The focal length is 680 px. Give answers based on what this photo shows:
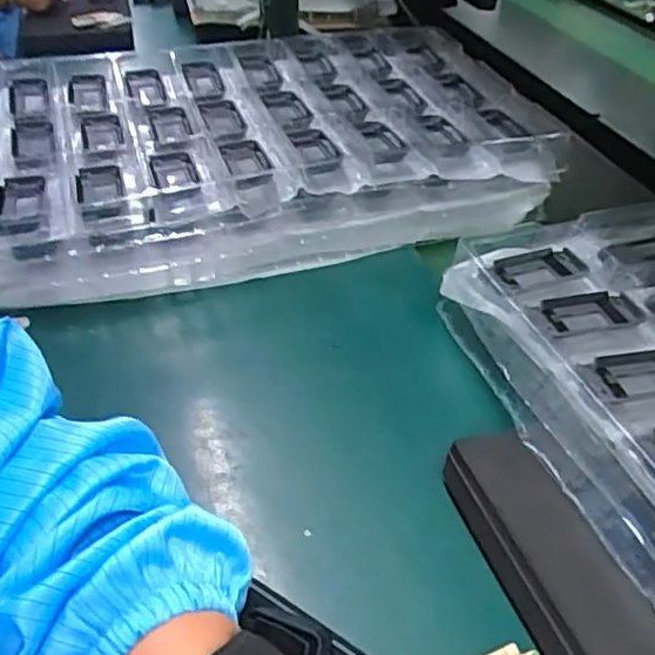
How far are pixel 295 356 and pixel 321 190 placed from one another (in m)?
0.140

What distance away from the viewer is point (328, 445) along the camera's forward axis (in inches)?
18.74

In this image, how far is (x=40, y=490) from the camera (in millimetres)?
247

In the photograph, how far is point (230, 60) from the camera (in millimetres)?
741

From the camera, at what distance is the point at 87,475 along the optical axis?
0.255 m

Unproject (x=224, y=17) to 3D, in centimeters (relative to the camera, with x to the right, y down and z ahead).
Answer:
(-14.0, -42.1, 94.3)

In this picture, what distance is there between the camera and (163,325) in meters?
0.554

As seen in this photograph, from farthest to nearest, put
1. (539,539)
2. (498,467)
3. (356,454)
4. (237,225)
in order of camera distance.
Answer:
(237,225) → (356,454) → (498,467) → (539,539)

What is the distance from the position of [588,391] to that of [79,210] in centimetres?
38.4

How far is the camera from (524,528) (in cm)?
35.4

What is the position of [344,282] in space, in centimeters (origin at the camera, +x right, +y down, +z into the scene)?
(1.5, -3.9, 58.7)

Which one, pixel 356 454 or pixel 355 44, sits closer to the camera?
pixel 356 454

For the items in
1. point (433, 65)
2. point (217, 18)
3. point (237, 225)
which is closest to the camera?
point (237, 225)

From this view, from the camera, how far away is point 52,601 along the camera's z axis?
0.214 m

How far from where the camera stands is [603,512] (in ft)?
1.174

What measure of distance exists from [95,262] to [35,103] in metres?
0.242

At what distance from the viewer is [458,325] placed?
0.506 m

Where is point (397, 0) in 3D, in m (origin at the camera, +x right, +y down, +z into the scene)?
(0.103, -0.484, 1.033)

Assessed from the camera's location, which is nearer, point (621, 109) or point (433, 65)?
point (433, 65)

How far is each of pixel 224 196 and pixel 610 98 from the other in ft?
2.450

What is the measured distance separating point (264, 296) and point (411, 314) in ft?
0.408

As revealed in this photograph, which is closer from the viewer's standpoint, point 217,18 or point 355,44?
point 355,44
